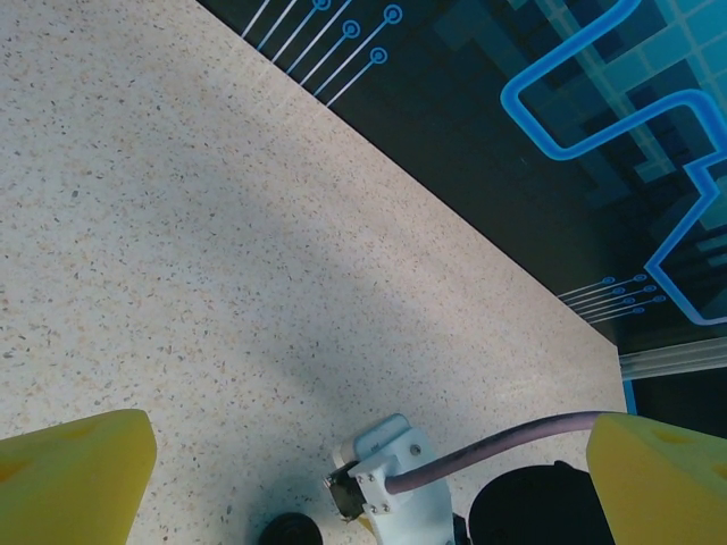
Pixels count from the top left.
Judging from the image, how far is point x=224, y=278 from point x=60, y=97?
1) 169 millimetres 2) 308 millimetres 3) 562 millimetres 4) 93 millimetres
1) 169 millimetres
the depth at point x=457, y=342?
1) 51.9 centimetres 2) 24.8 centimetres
1) 51.9 centimetres
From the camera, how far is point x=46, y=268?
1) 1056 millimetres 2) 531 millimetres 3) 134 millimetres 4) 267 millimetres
4) 267 millimetres
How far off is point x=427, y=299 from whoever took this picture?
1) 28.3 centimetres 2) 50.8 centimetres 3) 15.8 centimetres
2) 50.8 centimetres
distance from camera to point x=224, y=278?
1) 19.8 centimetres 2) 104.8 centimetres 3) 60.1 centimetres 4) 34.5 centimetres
4) 34.5 centimetres
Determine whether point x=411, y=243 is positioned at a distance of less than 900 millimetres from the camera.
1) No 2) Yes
2) Yes
